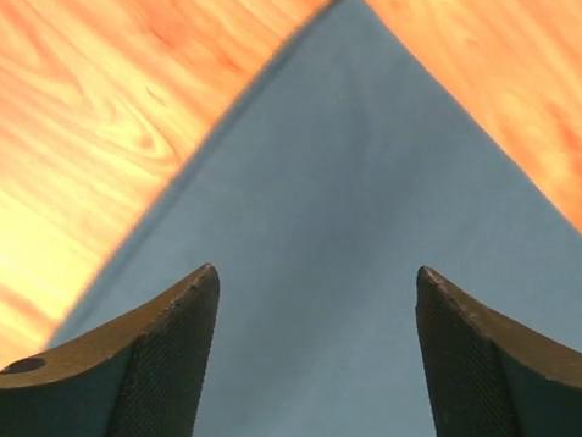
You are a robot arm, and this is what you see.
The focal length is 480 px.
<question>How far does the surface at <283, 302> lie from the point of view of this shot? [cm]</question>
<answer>From where the picture was taken, the surface at <283, 302> is about 32.3 cm away.</answer>
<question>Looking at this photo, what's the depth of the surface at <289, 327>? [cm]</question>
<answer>Measured from the camera, the surface at <289, 327> is 32.9 cm away.</answer>
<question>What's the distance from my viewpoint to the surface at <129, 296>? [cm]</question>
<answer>From the viewpoint of this photo, the surface at <129, 296> is 29.9 cm away.</answer>
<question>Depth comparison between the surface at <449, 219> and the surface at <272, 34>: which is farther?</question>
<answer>Checking the surface at <449, 219> against the surface at <272, 34>, the farther from the camera turns out to be the surface at <449, 219>.</answer>
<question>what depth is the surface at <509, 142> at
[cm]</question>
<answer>In camera coordinates, the surface at <509, 142> has a depth of 33.5 cm.</answer>
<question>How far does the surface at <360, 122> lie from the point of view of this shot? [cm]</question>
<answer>Measured from the camera, the surface at <360, 122> is 30.7 cm away.</answer>
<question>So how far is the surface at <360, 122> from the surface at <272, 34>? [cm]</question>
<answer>The actual distance between the surface at <360, 122> and the surface at <272, 34> is close to 7.7 cm.</answer>
